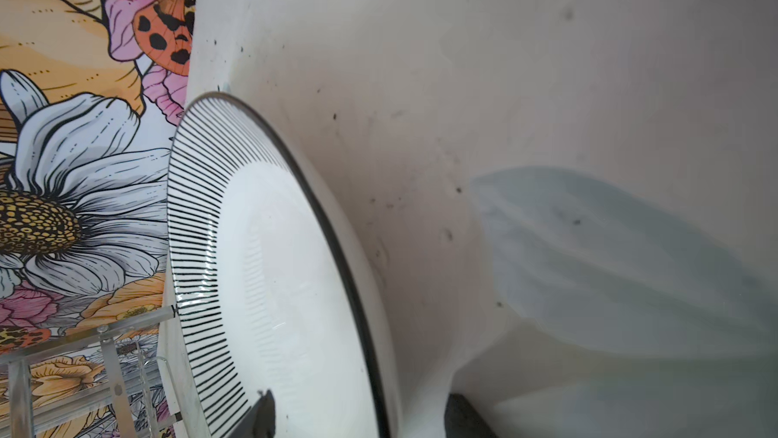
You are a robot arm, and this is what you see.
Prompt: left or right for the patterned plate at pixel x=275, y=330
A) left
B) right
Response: A

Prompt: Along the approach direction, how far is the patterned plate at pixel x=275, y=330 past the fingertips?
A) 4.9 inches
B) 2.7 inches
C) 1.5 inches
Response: B

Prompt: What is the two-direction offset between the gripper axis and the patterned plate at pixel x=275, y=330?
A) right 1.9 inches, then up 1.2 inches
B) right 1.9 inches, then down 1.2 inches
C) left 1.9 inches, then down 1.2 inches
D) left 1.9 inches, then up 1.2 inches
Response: C

